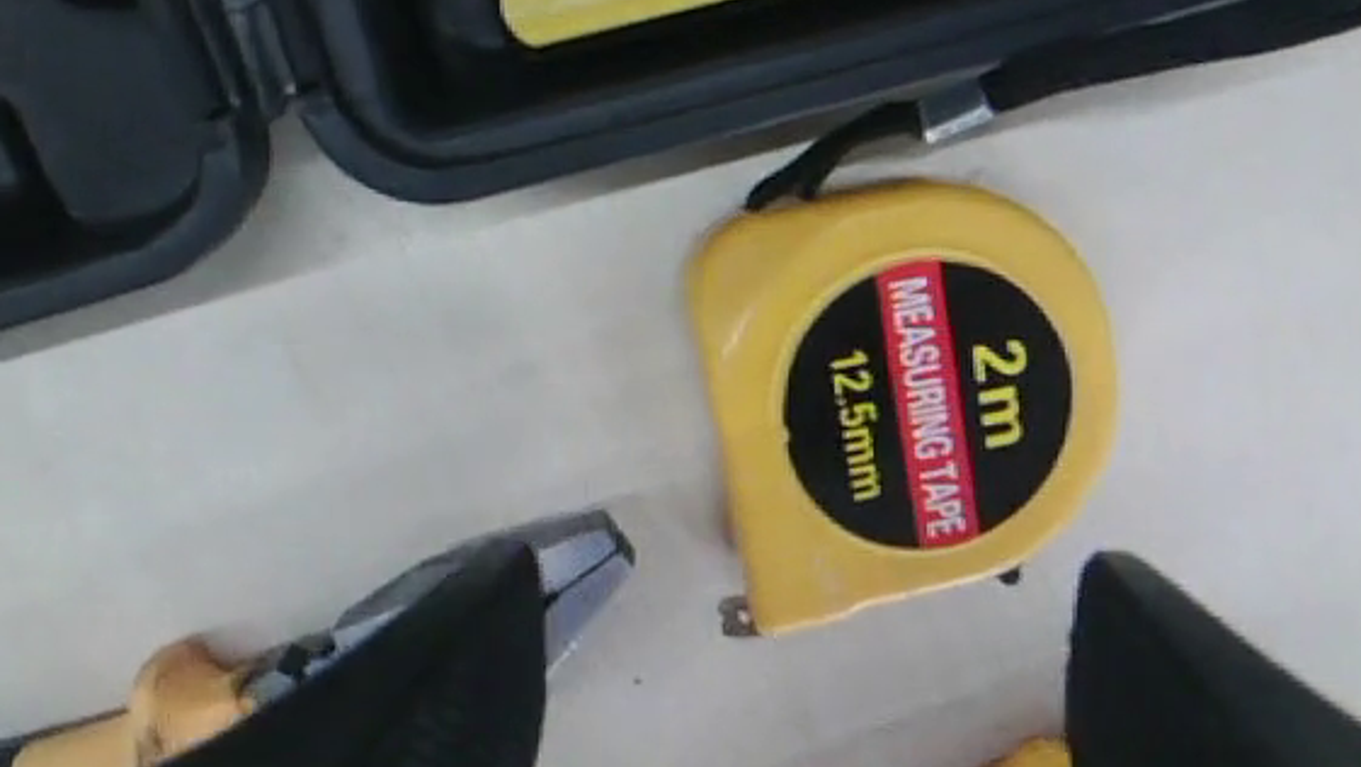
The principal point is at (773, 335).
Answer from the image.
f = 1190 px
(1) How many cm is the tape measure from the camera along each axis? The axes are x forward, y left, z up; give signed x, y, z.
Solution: [16.2, -1.8, -0.3]
